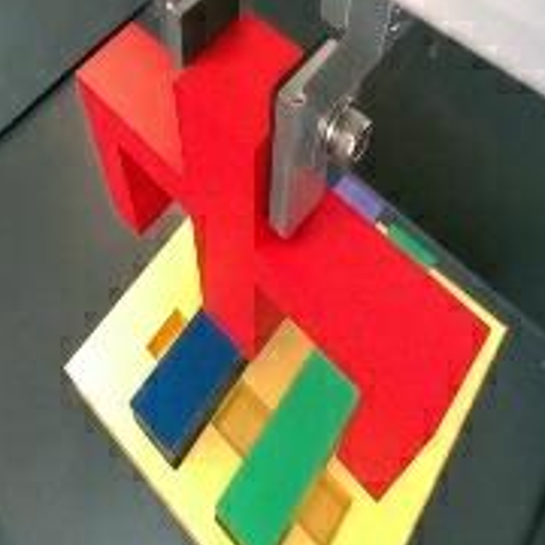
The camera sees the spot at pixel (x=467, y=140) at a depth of 38.3 cm.
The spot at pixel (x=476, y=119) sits 36.9 cm from the camera.
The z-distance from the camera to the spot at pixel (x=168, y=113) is 16.2 cm.
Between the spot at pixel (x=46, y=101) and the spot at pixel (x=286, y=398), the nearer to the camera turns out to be the spot at pixel (x=286, y=398).
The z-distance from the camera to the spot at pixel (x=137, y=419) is 30.0 cm.
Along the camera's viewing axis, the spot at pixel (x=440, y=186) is 42.4 cm out.
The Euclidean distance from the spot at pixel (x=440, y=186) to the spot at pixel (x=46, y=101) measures 40.2 cm.
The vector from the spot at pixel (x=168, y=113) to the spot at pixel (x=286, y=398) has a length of 18.0 cm.
